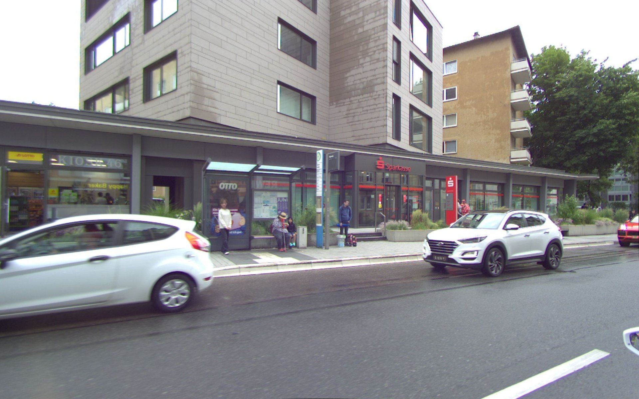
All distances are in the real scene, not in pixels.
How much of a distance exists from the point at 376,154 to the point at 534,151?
30614mm

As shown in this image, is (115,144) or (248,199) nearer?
(248,199)

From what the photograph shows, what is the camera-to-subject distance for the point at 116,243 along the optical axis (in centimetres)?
497

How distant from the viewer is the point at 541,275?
29.6 feet

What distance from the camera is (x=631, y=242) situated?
16189 millimetres

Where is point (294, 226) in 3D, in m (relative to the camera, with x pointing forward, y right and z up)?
(11.35, -0.96, -0.83)

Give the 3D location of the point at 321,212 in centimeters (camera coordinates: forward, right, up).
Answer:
(1204, -3, -37)

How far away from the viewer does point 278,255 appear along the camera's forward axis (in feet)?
31.1

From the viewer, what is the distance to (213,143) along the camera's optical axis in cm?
1479

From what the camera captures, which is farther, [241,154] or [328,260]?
[241,154]

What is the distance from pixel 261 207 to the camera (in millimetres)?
11253

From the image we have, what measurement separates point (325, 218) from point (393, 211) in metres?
10.8

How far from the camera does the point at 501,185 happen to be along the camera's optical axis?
85.1ft

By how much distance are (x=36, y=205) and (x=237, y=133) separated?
34.5ft

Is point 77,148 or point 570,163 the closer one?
point 77,148

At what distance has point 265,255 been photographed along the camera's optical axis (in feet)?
31.1

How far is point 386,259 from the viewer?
34.2 feet

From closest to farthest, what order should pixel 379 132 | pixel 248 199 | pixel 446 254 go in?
pixel 446 254 < pixel 248 199 < pixel 379 132

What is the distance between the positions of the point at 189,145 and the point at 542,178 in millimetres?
28307

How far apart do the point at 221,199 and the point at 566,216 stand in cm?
2415

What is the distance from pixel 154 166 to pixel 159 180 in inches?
305

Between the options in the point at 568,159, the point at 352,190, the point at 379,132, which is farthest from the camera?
the point at 568,159

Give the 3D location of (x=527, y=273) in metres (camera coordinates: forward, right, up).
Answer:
(8.55, 5.37, -1.79)
